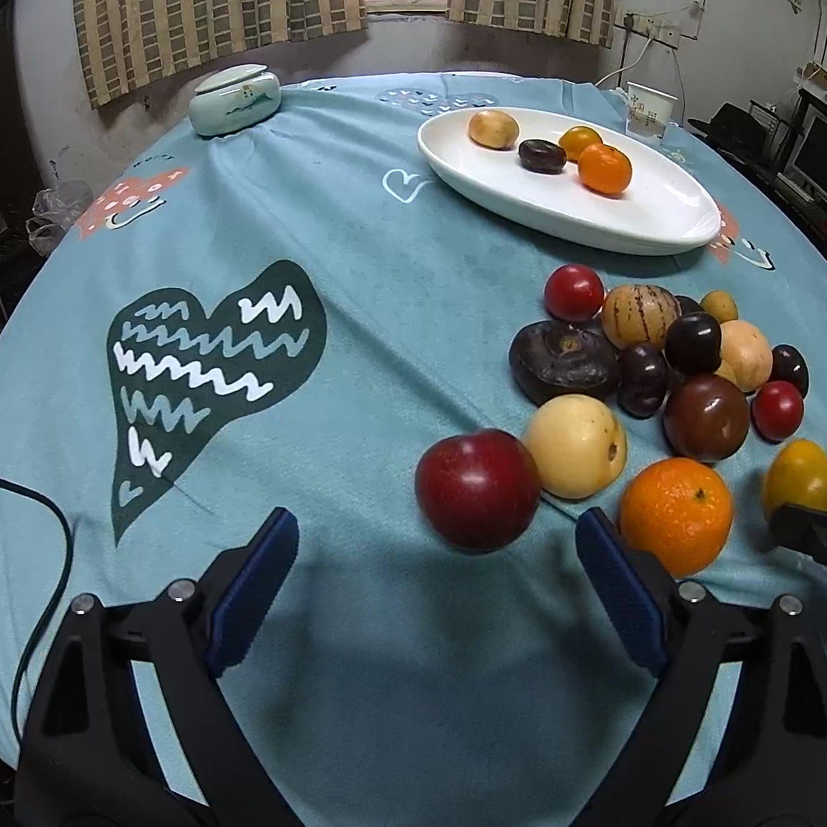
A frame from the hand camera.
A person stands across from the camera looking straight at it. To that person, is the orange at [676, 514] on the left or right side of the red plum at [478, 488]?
left
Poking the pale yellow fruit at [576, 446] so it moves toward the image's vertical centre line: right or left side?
right
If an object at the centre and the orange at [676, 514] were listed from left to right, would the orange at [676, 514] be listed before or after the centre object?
after
